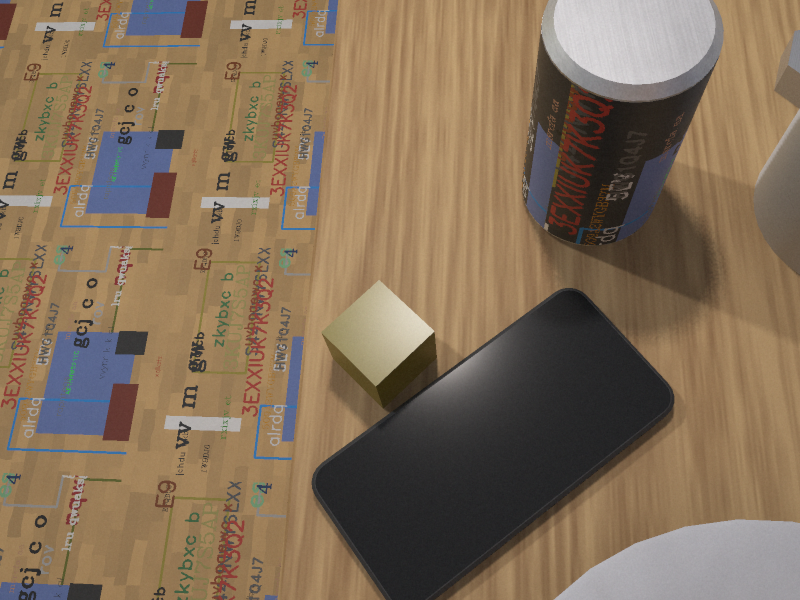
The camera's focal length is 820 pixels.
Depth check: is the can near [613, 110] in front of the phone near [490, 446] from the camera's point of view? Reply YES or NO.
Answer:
YES
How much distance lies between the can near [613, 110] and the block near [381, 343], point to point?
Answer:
Approximately 133 mm
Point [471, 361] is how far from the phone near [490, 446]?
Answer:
Approximately 40 mm
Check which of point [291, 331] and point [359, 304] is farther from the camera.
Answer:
Point [291, 331]
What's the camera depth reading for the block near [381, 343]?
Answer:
Approximately 351 mm
